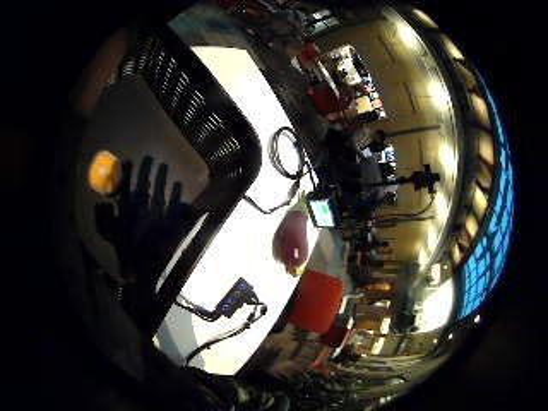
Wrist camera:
> What's the camera's distance to the spot at pixel [303, 309]?
[A] 1010 mm
[B] 1703 mm
[C] 598 mm
C
> closer to camera: the spot at pixel [173, 136] or the spot at pixel [269, 139]?
[A] the spot at pixel [173, 136]
[B] the spot at pixel [269, 139]
A
> Is the spot at pixel [220, 310] further back in the scene than the spot at pixel [249, 314]?
[A] Yes
[B] No
B
